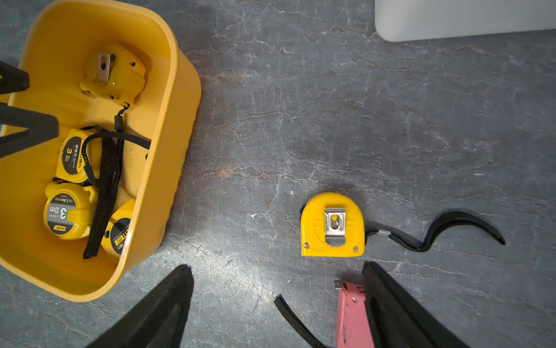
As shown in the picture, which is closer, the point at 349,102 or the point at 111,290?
the point at 349,102

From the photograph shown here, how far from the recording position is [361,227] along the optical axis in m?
0.183

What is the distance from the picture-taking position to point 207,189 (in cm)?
22.6

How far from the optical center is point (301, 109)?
0.213 m

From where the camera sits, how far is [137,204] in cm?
16.4

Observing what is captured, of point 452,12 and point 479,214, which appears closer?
point 452,12

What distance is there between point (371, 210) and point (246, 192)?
0.431 ft

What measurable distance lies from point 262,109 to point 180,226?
0.157 meters

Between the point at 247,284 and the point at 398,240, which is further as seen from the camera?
the point at 247,284

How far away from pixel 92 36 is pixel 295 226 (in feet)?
1.002

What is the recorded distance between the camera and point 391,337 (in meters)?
0.076

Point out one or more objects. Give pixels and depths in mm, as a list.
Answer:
- loose yellow tape measure (331,225): 183 mm

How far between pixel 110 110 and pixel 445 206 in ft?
1.275

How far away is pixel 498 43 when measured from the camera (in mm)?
189

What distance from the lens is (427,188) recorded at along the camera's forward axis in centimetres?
19.5

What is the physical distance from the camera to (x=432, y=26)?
0.568ft

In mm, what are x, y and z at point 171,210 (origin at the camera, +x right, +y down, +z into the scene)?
(-125, 40, 232)

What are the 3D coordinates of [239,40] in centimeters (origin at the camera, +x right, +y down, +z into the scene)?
(-4.5, -14.5, 22.5)
